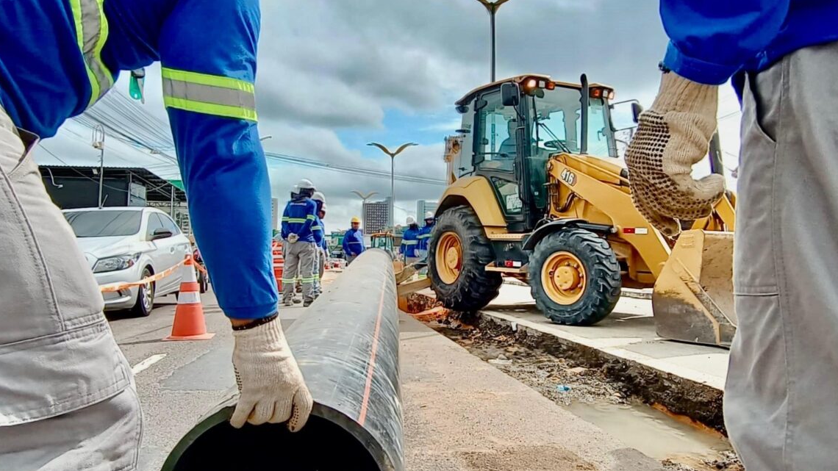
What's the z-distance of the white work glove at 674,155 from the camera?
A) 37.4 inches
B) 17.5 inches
A)
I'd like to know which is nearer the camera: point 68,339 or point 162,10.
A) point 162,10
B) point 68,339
B)
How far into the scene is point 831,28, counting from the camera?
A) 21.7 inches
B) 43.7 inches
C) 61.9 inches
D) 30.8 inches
D)
